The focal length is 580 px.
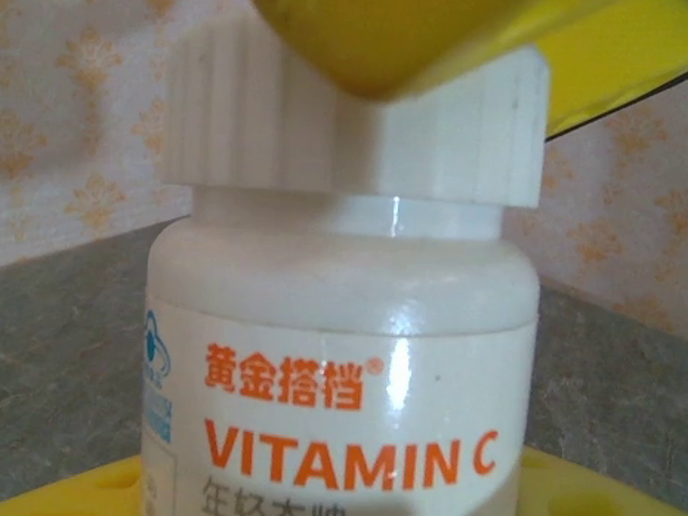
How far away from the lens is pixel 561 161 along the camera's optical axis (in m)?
0.63

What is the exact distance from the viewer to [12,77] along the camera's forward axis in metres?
0.42

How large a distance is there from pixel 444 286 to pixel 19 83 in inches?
18.59

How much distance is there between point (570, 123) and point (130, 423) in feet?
1.00

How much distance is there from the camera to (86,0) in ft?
1.46

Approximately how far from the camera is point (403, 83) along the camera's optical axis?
41 mm

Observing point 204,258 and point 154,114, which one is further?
point 154,114

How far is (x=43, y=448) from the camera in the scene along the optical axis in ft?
0.99

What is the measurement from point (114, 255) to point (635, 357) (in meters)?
0.46

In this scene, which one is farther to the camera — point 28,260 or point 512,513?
point 28,260

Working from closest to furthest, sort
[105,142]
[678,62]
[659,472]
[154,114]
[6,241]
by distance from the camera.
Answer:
[678,62] < [659,472] < [6,241] < [105,142] < [154,114]

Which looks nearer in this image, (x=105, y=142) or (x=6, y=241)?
(x=6, y=241)

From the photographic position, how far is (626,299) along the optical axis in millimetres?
636

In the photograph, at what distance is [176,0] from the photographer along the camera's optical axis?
513mm

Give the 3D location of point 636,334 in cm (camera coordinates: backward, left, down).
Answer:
(-53.4, -26.3, 6.9)

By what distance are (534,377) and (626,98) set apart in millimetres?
382

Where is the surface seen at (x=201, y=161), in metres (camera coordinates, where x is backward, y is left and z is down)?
(-0.053, 0.013, -0.009)

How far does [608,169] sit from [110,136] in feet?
1.61

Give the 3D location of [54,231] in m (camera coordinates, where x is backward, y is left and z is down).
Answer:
(-0.492, 0.252, -0.023)

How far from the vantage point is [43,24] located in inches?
16.67

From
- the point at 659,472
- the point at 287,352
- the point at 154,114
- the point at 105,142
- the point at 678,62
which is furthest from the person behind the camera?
the point at 154,114

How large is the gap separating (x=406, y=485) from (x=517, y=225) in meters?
0.66

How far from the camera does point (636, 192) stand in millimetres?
599
